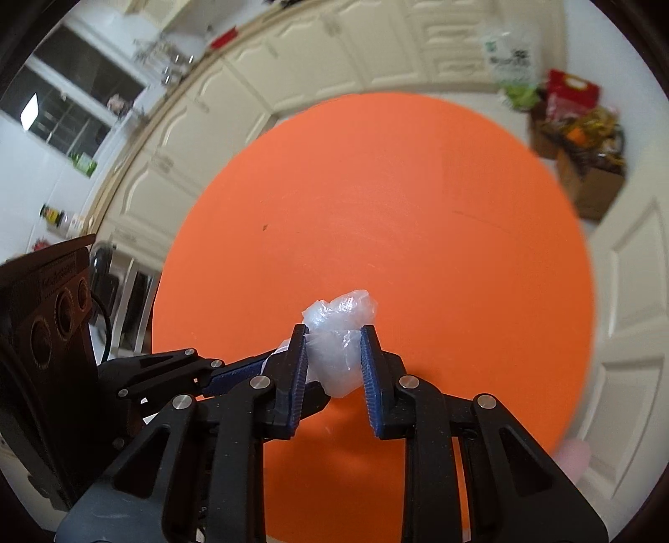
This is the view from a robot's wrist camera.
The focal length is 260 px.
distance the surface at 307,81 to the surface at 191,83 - 770 mm
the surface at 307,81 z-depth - 1382 mm
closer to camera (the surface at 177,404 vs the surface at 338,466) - The surface at 177,404
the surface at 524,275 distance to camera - 151 mm
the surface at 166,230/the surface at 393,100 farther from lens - The surface at 166,230
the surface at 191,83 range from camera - 1140 mm
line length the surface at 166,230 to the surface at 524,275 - 1562 mm
